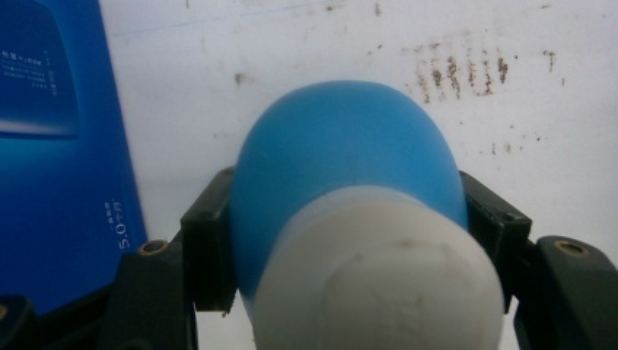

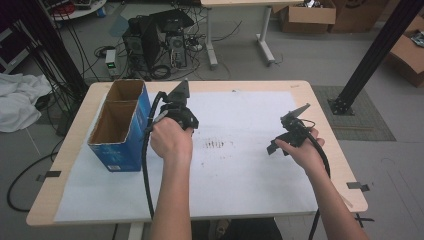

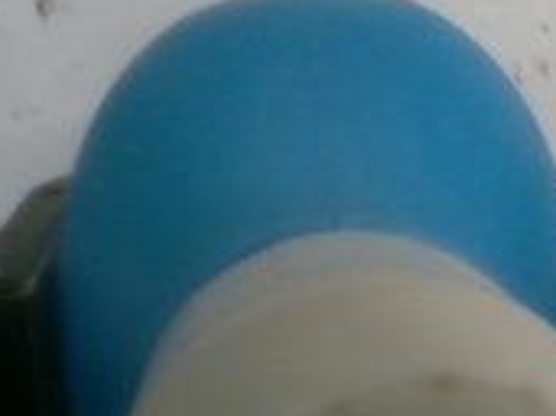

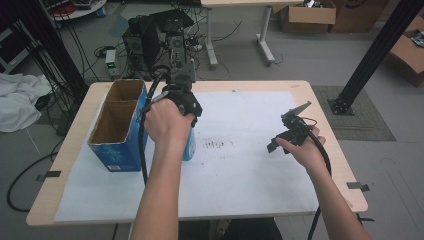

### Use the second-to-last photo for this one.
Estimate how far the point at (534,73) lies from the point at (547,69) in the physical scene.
Best guess: 5 mm.

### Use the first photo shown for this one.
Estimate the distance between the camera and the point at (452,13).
It's roughly 209 mm from the lens.

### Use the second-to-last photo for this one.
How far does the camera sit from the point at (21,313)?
74 mm, roughly.

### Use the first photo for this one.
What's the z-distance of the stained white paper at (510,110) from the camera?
About 220 mm.

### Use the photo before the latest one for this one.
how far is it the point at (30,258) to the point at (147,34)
Somewhere around 200 mm.

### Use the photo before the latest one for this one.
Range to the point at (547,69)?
Roughly 284 mm from the viewpoint.

